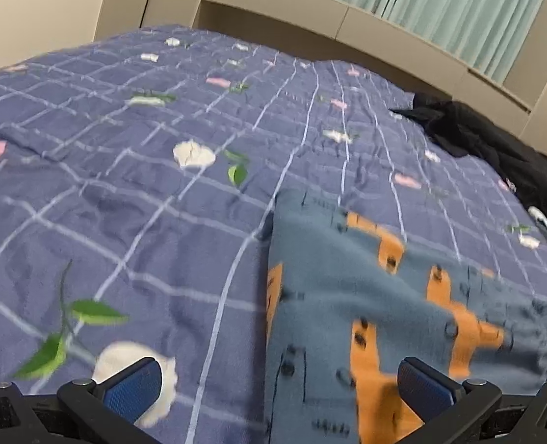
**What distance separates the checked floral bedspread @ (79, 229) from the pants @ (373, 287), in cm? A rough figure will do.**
Straight line: 18 centimetres.

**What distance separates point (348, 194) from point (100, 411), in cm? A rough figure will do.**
Straight line: 34 centimetres.

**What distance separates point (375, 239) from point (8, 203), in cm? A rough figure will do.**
Straight line: 25 centimetres.

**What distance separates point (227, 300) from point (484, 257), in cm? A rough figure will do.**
Straight line: 30 centimetres.

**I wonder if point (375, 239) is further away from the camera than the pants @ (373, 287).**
yes

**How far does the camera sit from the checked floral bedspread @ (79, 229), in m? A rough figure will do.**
Close to 0.21 metres.

